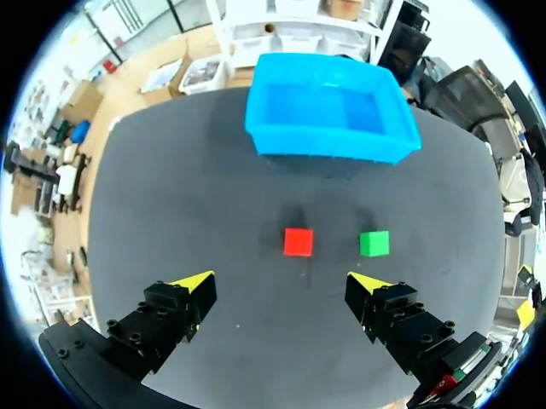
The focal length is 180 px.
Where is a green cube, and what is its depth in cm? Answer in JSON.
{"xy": [374, 244], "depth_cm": 19.7}
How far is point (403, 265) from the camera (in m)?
0.217
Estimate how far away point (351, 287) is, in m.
0.093
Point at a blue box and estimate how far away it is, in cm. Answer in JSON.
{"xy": [322, 106], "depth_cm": 26.2}
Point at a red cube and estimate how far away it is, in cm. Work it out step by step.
Pixel: (299, 239)
Opposite edges: (284, 242), (312, 242)
Span in pixels = 312 - 284 = 28 px
Physical span ≈ 3.2 cm
Distance = focal length * physical span / span in pixels = 180 * 3.2 / 28 = 20.6 cm
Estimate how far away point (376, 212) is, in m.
0.232
